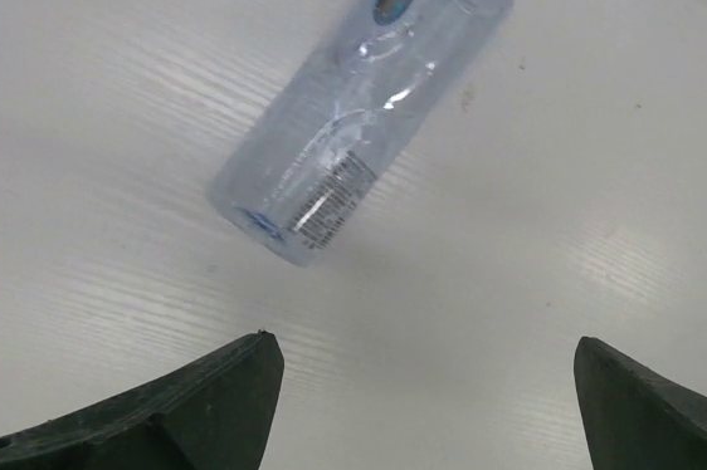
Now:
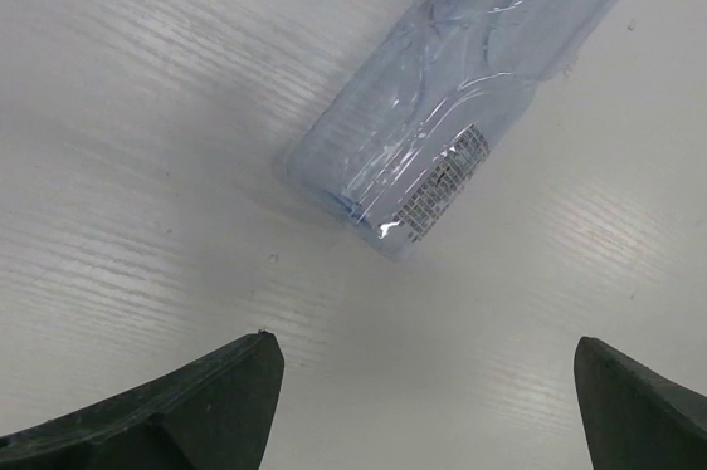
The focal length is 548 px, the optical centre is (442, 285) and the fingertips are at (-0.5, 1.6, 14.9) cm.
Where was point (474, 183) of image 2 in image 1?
[370, 199]
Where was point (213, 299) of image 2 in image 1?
[164, 304]
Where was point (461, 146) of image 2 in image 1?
[341, 168]
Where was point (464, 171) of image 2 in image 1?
[349, 189]
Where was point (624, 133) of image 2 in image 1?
[523, 156]
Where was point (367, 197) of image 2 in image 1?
[277, 214]
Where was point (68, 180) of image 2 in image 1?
[40, 205]
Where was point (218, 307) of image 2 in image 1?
[167, 310]
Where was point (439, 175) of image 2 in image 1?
[324, 192]
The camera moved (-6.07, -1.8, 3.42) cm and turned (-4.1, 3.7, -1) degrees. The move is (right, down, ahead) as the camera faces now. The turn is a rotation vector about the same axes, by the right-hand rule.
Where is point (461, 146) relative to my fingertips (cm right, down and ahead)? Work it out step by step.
Same point in image 1: (341, 168)
Lens distortion: small
With the camera's turn undone = (341, 168) rotated by (4.1, -3.7, 1) degrees = (304, 122)
Shift in x = 304 - 461 = -157 px
Pixels from centre = 304 - 442 = -138 px
Depth = (focal length × move right - pixels from centre × move ahead) / shift = (548 × (-6.07) - (-138) × 3.42) / (-157) = (-3326.36 - (-471.96)) / (-157) = -2854.4 / (-157) = 18.2 cm
Right of the camera = (x - centre x) × depth / focal length = (461 - 442) × 18.2 / 548 = 0.6 cm
Down from the camera = (y - centre y) × depth / focal length = (146 - 285) × 18.2 / 548 = -4.6 cm
From the fingertips = (right, down, depth) - fingertips = (0.6, -4.6, 18.2) - (-0.5, 1.6, 14.9) = (1.1, -6.2, 3.3) cm
Between the fingers? no
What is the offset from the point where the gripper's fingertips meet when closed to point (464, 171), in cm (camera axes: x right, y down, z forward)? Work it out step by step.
Same point in image 1: (349, 189)
Lens distortion: small
With the camera's turn undone = (349, 189) rotated by (4.1, -3.7, 1) degrees = (312, 144)
Shift in x = 312 - 464 = -152 px
Pixels from centre = 312 - 442 = -130 px
Depth = (focal length × move right - pixels from centre × move ahead) / shift = (548 × (-6.07) - (-130) × 3.42) / (-152) = (-3326.36 - (-444.6)) / (-152) = -2881.76 / (-152) = 19.0 cm
Right of the camera = (x - centre x) × depth / focal length = (464 - 442) × 19.0 / 548 = 0.8 cm
Down from the camera = (y - centre y) × depth / focal length = (171 - 285) × 19.0 / 548 = -4.0 cm
From the fingertips = (right, down, depth) - fingertips = (0.8, -4.0, 19.0) - (-0.5, 1.6, 14.9) = (1.3, -5.6, 4.1) cm
Between the fingers? no
